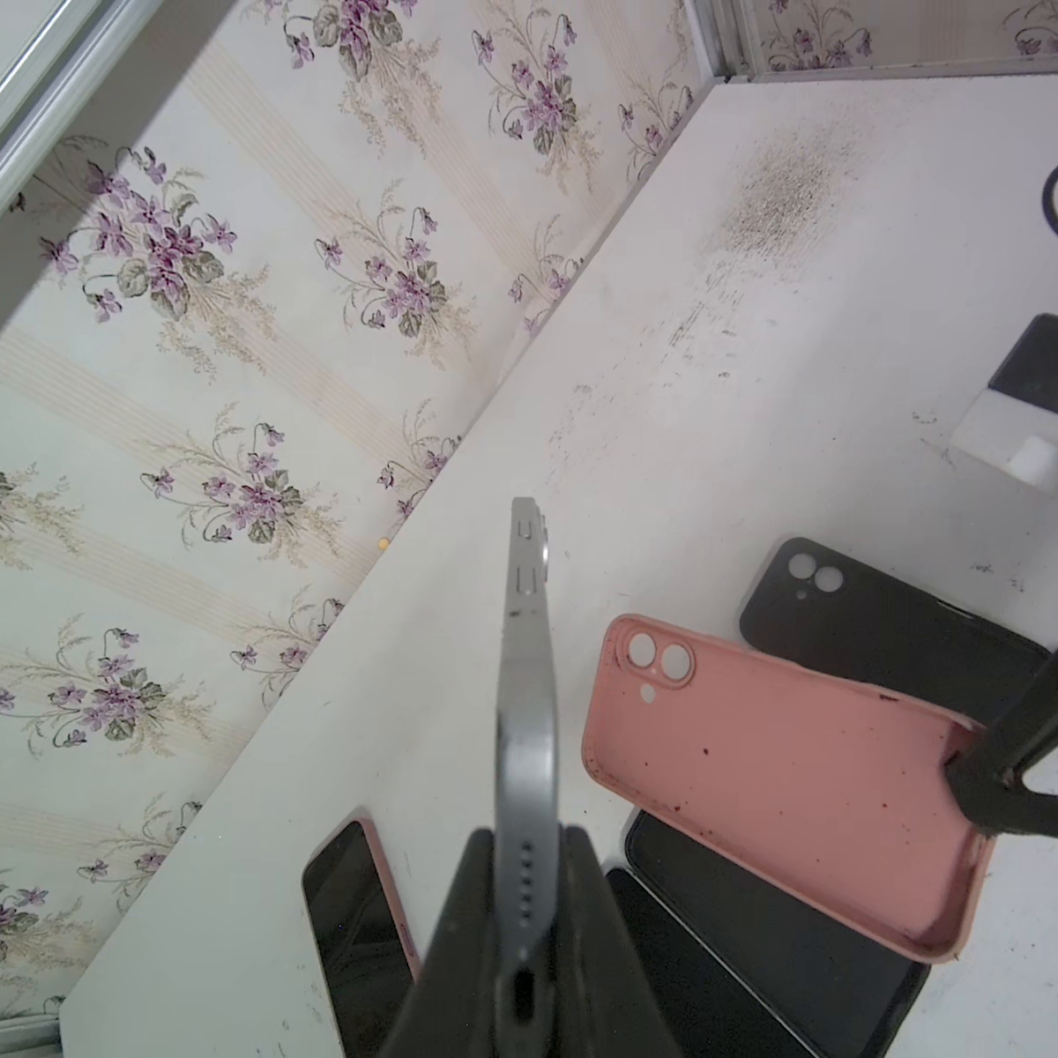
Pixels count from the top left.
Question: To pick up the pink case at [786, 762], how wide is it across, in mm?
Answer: 75

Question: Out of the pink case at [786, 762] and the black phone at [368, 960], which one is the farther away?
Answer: black phone

